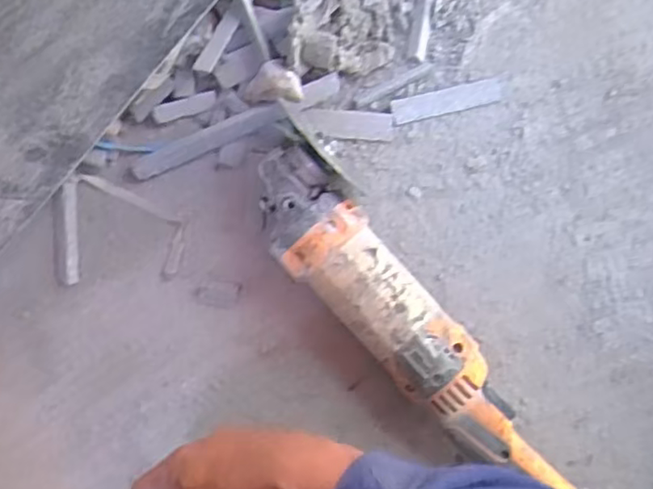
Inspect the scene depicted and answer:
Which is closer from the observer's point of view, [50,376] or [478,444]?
[478,444]

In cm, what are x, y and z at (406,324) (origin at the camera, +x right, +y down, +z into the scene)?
(5.9, 5.9, 46.7)

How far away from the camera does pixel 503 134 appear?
0.553 meters

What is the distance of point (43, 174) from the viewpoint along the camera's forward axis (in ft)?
1.547

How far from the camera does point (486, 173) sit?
1.805ft

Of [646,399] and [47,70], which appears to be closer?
[47,70]

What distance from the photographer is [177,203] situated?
1.793 feet

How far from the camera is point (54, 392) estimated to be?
1.739 feet

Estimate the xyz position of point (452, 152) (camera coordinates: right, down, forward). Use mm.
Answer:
(110, -80, 551)

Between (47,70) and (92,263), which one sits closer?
(47,70)

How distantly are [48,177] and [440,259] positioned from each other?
319 millimetres

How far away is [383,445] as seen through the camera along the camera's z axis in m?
0.514

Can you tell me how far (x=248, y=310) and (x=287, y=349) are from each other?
47 mm

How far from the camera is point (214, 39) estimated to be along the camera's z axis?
0.526 m

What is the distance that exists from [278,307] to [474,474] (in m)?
0.256

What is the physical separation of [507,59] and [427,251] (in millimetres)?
187

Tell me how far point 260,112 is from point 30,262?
0.766 ft

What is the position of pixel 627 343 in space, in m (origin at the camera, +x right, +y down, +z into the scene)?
(0.252, 0.083, 0.529)

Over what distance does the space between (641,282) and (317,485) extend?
353mm

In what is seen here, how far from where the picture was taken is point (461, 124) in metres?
0.554

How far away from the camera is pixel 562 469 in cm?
51.8
